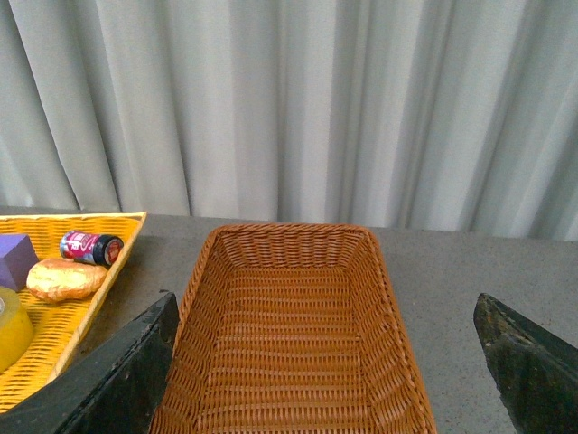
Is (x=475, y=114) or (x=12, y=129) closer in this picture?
(x=475, y=114)

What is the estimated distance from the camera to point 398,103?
1.867 feet

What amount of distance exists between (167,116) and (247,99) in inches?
5.63

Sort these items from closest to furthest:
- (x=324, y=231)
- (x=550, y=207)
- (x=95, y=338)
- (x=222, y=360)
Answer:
(x=222, y=360)
(x=95, y=338)
(x=324, y=231)
(x=550, y=207)

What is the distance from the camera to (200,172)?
2.180ft

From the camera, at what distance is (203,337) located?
1.329 ft

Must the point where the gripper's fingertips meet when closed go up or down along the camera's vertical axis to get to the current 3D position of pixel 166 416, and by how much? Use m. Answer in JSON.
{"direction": "down", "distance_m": 0.148}

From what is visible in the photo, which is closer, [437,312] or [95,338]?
[95,338]

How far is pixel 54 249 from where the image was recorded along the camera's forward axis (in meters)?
0.589

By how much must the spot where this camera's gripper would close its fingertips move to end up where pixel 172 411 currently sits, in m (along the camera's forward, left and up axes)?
(0.220, 0.113, -0.148)

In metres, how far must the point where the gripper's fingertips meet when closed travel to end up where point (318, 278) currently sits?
0.427

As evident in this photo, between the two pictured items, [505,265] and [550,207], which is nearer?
[505,265]

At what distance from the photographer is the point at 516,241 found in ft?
2.132

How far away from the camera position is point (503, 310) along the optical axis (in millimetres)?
86

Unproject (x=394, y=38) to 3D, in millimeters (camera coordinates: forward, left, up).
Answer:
(531, -156, 272)

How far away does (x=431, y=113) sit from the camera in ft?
1.993

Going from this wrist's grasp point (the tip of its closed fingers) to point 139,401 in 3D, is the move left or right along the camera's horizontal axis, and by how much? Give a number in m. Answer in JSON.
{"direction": "left", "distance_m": 0.042}

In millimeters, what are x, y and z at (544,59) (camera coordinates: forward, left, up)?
(536, -383, 244)

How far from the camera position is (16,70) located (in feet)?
1.871

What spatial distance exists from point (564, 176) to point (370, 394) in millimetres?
529

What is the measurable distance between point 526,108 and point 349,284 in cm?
40.9

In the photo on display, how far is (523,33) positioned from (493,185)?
254mm

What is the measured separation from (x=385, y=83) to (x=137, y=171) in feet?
1.490

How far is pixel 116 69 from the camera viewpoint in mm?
546

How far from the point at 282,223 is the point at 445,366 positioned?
0.933 ft

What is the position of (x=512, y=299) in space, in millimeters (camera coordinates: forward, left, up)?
(511, -320, -112)

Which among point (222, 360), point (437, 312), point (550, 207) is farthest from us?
point (550, 207)
